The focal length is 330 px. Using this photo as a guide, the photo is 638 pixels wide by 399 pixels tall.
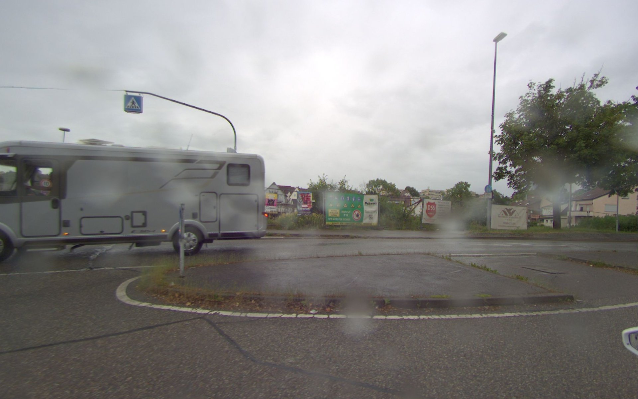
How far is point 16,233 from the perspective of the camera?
278 inches

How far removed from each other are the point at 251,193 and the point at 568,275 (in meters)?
7.55

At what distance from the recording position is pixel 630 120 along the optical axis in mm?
22422

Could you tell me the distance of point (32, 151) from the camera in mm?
7044

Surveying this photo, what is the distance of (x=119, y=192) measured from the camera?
7748 millimetres

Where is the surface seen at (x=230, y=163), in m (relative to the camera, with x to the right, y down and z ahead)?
(-2.42, -0.97, 8.70)

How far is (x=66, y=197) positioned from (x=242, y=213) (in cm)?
392

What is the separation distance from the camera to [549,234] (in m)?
16.5

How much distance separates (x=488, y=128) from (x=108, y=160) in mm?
16654

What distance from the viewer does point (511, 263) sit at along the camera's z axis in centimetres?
804

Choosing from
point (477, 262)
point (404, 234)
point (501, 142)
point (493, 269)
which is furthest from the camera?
point (501, 142)

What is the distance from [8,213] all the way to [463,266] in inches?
380

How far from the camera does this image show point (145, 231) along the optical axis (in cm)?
799

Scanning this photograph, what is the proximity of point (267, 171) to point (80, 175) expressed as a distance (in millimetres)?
4376

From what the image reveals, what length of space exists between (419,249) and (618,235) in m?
15.8

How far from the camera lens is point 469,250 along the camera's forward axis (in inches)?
385

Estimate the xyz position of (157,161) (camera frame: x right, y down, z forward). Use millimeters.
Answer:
(-4049, -963, 8086)

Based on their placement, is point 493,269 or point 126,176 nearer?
point 493,269

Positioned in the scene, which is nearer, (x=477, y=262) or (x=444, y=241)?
(x=477, y=262)

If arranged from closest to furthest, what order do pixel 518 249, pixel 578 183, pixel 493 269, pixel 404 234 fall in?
pixel 493 269, pixel 518 249, pixel 404 234, pixel 578 183

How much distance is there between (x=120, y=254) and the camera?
7.66 m

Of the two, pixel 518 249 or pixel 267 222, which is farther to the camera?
pixel 518 249

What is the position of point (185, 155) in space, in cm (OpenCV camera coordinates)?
(-344, -114, 829)
